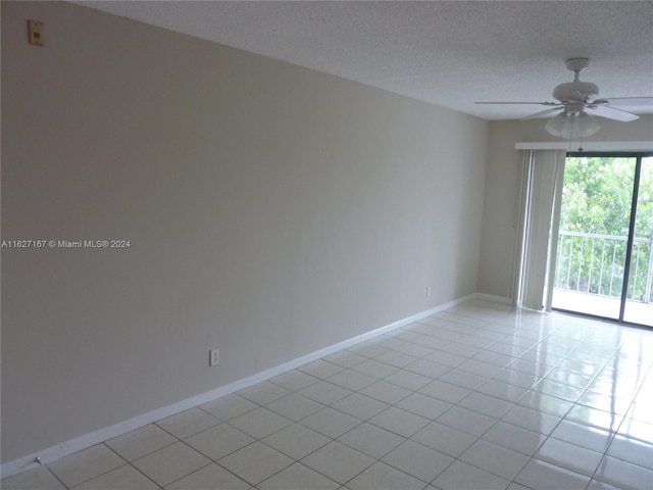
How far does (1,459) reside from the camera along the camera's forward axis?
2.31 m

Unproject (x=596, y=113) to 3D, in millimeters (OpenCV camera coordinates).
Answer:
(1893, -920, 3295)

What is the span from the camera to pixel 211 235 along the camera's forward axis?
10.2ft

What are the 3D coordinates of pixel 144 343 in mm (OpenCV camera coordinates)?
(-1103, 596, 2846)

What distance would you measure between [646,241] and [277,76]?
4583mm

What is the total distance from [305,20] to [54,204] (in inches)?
63.3

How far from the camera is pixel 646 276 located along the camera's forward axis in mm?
5469

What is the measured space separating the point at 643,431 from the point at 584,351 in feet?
4.95

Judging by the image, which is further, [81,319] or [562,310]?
[562,310]

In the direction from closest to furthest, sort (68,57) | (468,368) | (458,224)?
(68,57) → (468,368) → (458,224)

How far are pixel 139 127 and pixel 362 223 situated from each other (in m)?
2.22

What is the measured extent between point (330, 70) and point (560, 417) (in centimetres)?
301

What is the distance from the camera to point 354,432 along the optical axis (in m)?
2.92

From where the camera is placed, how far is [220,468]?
251 cm

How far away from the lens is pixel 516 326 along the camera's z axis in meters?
5.24

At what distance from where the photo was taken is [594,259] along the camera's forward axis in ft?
19.2

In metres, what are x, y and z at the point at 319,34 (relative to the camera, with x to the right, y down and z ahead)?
(-0.04, -1.22, 2.71)

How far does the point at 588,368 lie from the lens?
4.09 meters

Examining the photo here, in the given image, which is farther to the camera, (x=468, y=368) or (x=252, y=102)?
(x=468, y=368)

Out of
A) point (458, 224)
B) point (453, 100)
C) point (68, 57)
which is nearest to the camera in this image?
point (68, 57)

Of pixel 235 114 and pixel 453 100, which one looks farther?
pixel 453 100

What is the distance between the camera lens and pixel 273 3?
2.26 m

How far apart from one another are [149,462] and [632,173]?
5488mm
